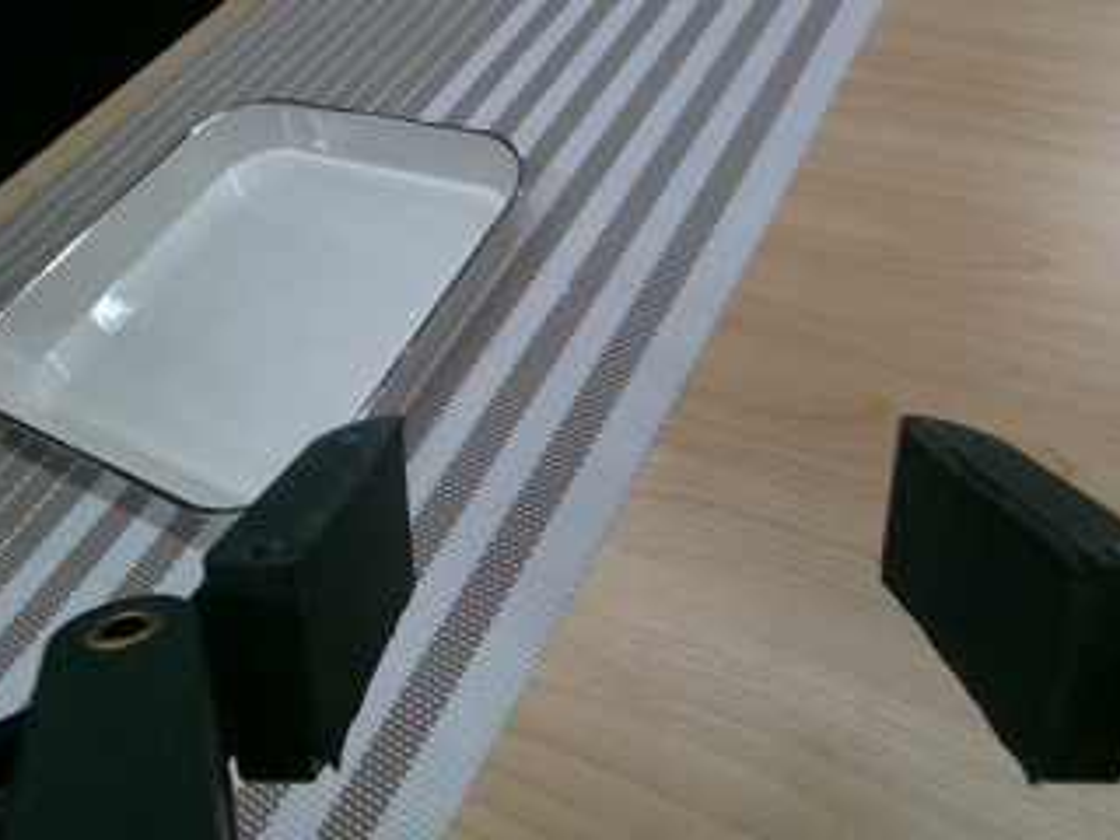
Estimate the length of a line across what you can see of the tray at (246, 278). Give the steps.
True size ~ 15.4 cm
Edges: (85, 453), (426, 126)
Apparent size = sqrt((426 - 85)**2 + (453 - 126)**2) = 472 px
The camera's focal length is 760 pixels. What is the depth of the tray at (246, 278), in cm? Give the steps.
Depth = focal length * true size / apparent size = 760 * 15.4 / 472 = 24.8 cm
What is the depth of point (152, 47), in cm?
39.8
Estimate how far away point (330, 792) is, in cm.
16.2
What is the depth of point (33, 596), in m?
0.208
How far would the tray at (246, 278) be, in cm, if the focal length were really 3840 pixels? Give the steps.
Depth = focal length * true size / apparent size = 3840 * 15.4 / 472 = 125.3 cm
